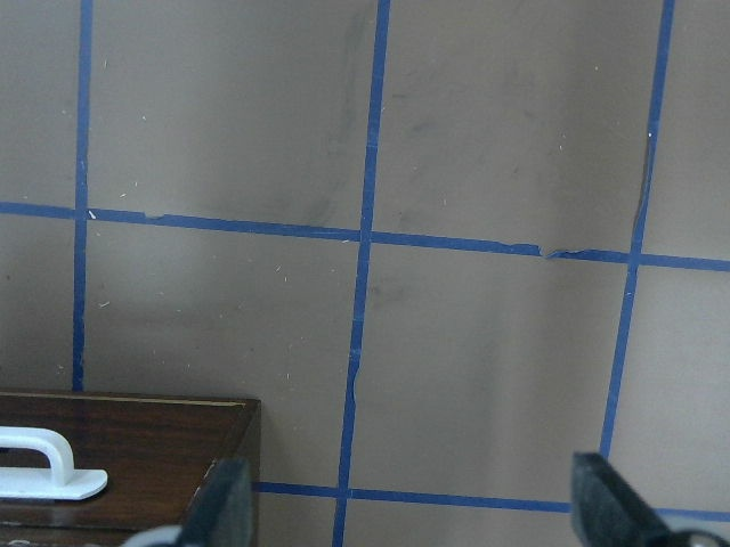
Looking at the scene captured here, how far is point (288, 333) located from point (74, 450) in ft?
0.598

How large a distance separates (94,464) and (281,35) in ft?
1.151

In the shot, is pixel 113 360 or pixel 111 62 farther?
pixel 113 360

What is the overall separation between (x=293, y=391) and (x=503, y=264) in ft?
0.715

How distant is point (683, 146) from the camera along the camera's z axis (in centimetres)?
45.3

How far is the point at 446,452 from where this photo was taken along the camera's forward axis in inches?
19.17

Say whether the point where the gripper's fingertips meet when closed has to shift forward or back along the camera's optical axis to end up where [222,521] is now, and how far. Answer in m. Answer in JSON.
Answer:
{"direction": "back", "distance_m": 0.043}

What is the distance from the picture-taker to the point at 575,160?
0.453 meters

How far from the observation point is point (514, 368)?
0.477 meters

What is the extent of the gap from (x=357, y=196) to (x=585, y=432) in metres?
0.300

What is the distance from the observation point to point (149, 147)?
0.445m

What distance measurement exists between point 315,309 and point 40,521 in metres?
0.248

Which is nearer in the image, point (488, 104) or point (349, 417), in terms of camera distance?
point (488, 104)

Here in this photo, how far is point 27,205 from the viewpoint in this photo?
0.450 meters

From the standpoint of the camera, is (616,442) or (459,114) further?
(616,442)

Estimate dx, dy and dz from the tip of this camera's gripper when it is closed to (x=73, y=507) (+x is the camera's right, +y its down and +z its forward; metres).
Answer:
(-0.178, 0.073, 0.137)

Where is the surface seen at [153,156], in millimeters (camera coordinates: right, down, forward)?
(-180, -100, 446)

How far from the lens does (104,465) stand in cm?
34.6

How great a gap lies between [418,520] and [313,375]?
171 millimetres

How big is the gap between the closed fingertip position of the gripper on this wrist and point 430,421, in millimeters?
334

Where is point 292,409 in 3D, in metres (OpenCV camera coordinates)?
(-0.067, 0.121, 0.479)

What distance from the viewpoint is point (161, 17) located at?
0.431m

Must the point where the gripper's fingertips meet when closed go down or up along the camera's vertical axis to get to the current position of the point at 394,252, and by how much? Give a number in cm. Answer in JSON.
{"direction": "up", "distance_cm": 7.8}

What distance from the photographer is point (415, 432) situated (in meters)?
0.484

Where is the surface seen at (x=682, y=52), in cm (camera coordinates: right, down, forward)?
(26.6, -18.7, 44.3)
